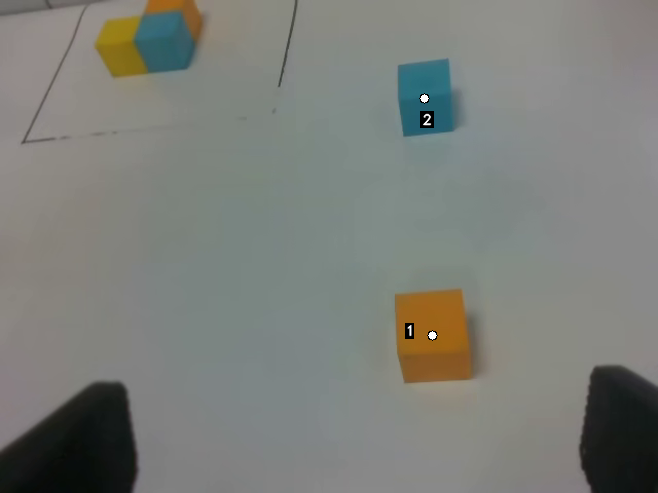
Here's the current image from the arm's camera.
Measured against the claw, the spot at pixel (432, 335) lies right.
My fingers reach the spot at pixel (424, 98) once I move 2.8 inches to the right, 0.0 inches up and 14.9 inches forward.
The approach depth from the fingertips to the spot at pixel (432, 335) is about 8.2 inches.
